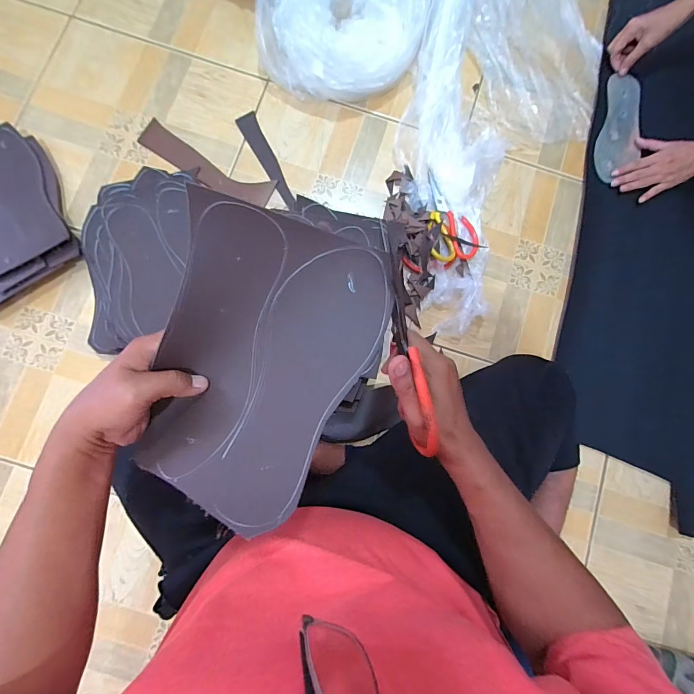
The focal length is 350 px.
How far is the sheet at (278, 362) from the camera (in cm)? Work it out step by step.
Edge pixels: (307, 223), (209, 516)
Physical size ~ 26.2 cm
Apparent size = sqrt((307 - 209)**2 + (516 - 223)**2) = 309 px
Distance = focal length * physical size / apparent size = 350 * 26.2 / 309 = 29.7 cm
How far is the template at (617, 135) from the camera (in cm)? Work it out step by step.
Edge pixels: (611, 75), (611, 183)
Physical size ~ 22.1 cm
Apparent size = 183 - 75 = 108 px
Distance = focal length * physical size / apparent size = 350 * 22.1 / 108 = 71.6 cm
